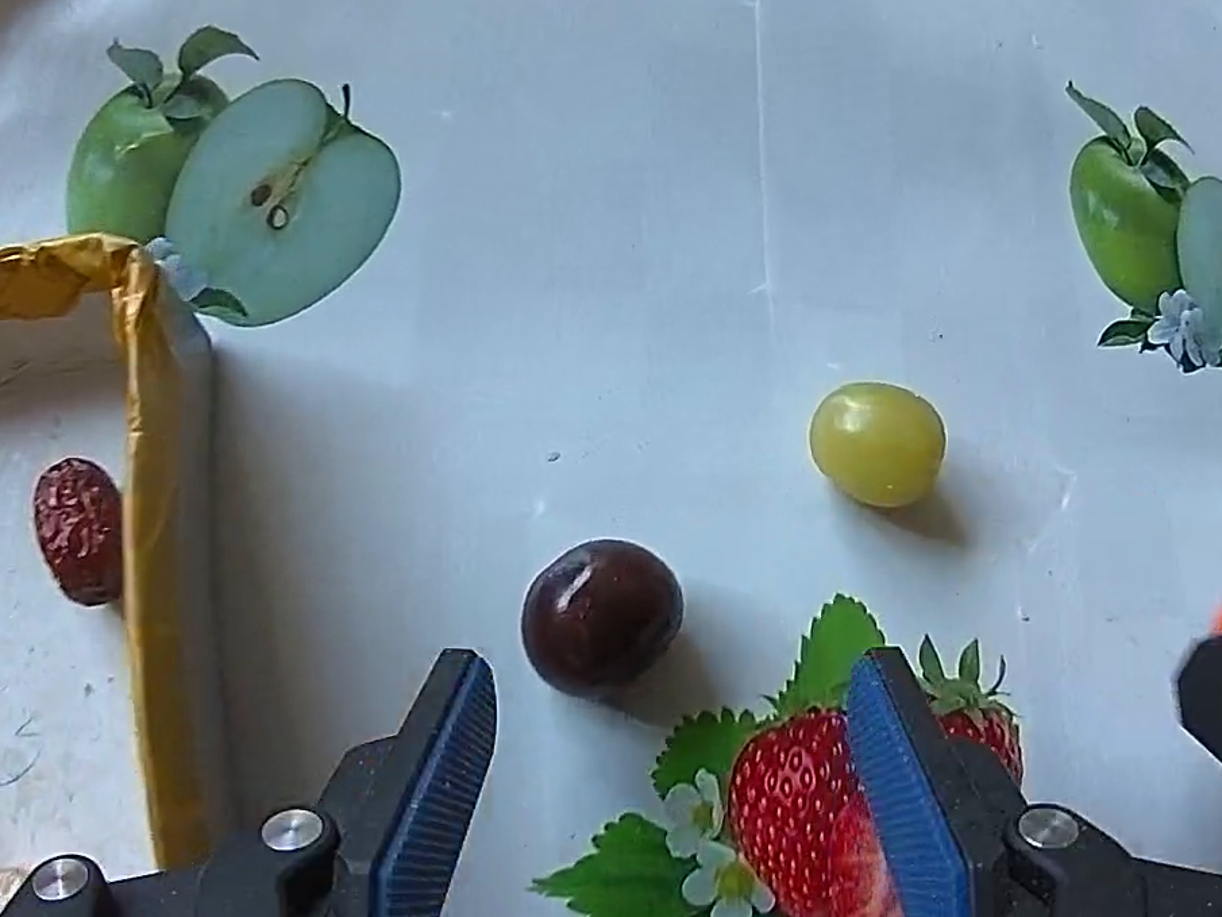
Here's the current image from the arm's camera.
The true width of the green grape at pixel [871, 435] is 2.6 centimetres.
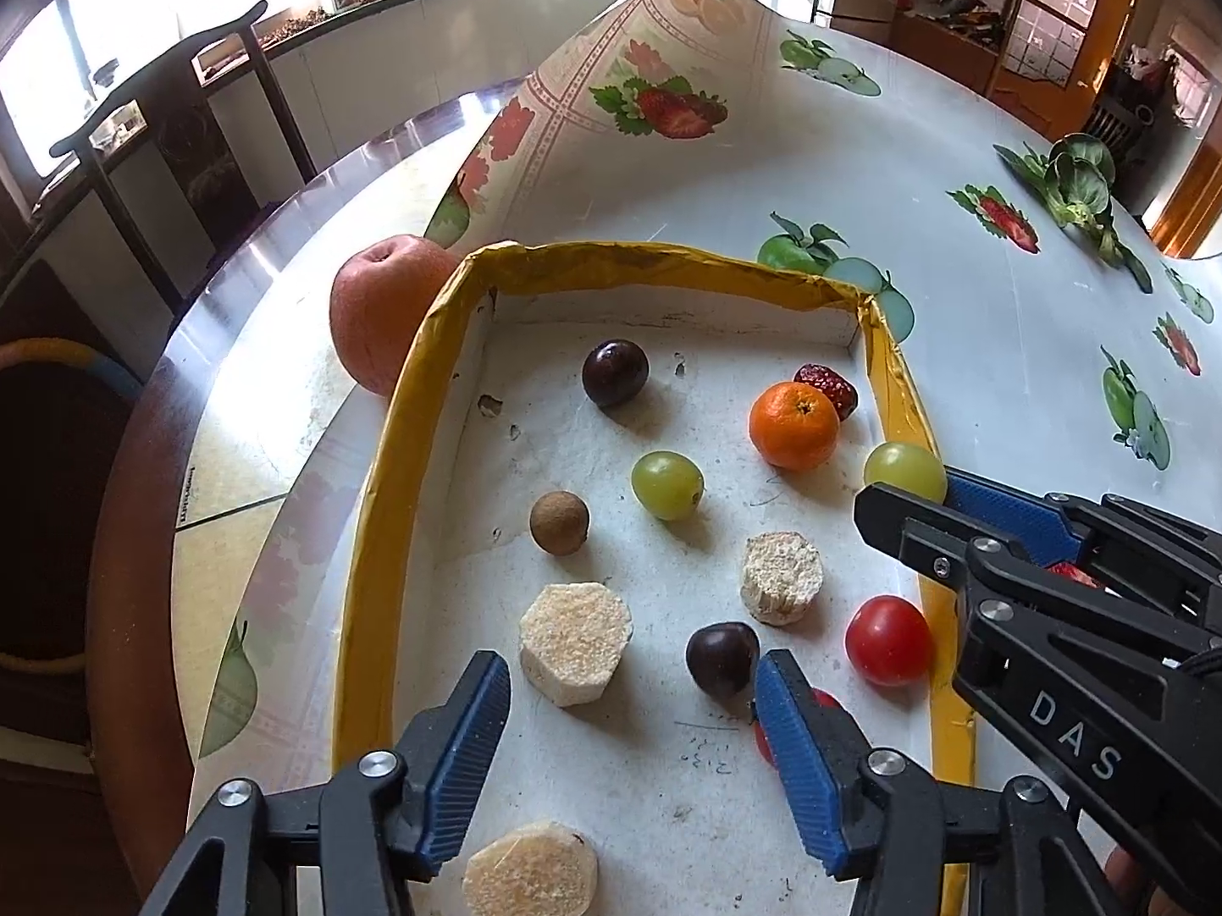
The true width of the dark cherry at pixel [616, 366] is 2.7 centimetres.
